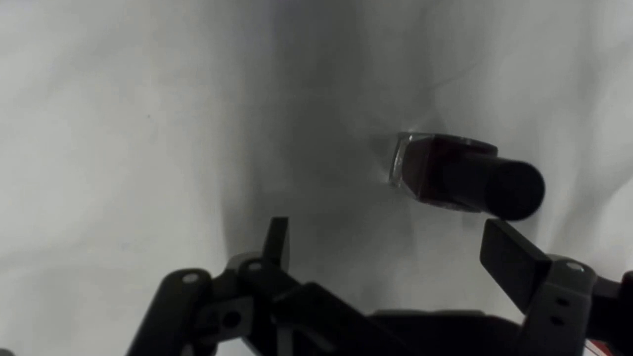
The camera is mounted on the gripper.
Tell me how far into the scene the spot at (6, 290) sits, measured from the camera. Give it in meters.
0.175 metres

From the camera, how far is the spot at (190, 314) in meters?
0.093 metres

I'm wondering how far the spot at (351, 254) is from the spot at (6, 290). Give it in meters.
0.168 metres

the depth at the spot at (388, 179) in meters?
0.178 metres

Say the depth of the spot at (179, 248). Give it in meters.
0.177 metres

